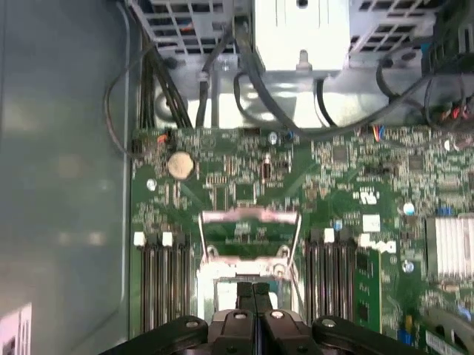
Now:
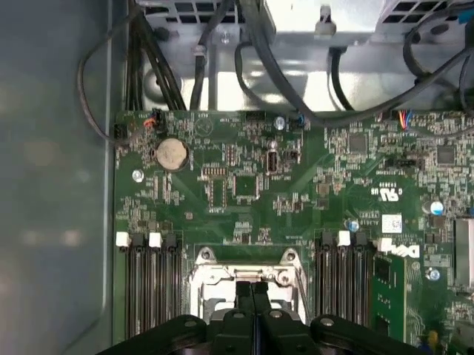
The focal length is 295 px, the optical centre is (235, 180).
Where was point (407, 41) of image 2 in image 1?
[379, 67]
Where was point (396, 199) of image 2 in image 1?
[374, 202]
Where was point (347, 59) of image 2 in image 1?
[330, 82]
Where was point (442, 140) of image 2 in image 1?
[412, 151]
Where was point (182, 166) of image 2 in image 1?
[189, 175]
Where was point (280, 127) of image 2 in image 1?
[273, 142]
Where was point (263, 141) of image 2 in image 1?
[259, 153]
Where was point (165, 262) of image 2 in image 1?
[175, 259]
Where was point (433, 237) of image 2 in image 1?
[407, 234]
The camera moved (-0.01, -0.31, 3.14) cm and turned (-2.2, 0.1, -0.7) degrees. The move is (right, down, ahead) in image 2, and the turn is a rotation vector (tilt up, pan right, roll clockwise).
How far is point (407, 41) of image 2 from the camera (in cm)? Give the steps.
Match in image 1: (379, 67)
Lens distortion: small
With the camera's turn undone = (379, 67) rotated by (2.2, -0.1, 0.7) degrees = (382, 56)
Disparity in x = 382 − 407 = -25 px
Pixels from centre = 382 − 235 = 147 px
Depth = (focal length × move right − pixels from centre × move ahead) / disparity = (295 × (-0.01) − 147 × 3.14) / (-25) = (-2.95 − 461.58) / (-25) = -464.53 / (-25) = 18.6 cm
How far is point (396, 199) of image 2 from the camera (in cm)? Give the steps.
Match in image 1: (374, 202)
Lens distortion: small
With the camera's turn undone = (374, 202) rotated by (2.2, -0.1, 0.7) degrees = (373, 192)
Disparity in x = 373 − 396 = -23 px
Pixels from centre = 373 − 235 = 138 px
Depth = (focal length × move right − pixels from centre × move ahead) / disparity = (295 × (-0.01) − 138 × 3.14) / (-23) = (-2.95 − 433.32) / (-23) = -436.27 / (-23) = 19.0 cm
